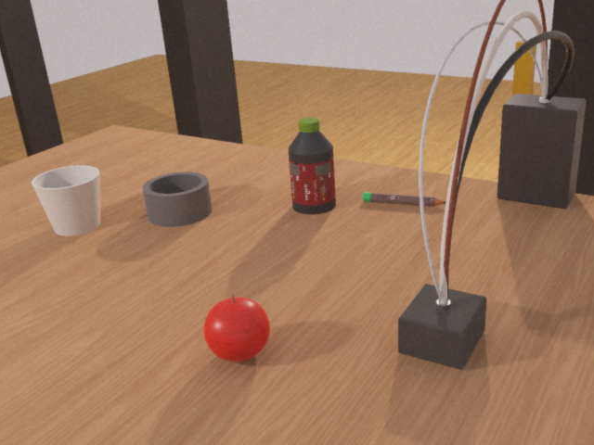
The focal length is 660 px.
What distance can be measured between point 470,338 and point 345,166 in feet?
1.842

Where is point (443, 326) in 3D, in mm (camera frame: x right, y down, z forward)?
(137, 98, 615)

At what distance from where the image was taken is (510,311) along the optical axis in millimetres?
704

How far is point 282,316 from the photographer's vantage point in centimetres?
73.1

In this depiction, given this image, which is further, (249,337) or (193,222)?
(193,222)

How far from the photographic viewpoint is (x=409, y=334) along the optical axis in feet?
2.086

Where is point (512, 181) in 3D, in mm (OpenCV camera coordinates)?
(313, -60, 948)

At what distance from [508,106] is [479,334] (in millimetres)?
389

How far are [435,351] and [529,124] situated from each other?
422mm

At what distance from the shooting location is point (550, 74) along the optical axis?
2.000 metres

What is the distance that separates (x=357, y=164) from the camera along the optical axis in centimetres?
114.5

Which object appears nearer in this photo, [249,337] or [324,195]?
[249,337]

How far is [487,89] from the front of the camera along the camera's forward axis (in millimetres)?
650

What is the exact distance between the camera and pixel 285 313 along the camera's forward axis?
2.413 ft

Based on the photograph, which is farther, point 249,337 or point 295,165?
point 295,165

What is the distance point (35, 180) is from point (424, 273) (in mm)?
561

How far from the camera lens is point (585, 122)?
2000 mm

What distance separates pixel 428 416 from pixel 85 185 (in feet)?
1.927

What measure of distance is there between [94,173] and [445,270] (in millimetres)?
577

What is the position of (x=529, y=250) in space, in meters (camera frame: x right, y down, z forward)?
(0.294, 0.036, 0.823)

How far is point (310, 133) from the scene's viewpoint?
936mm
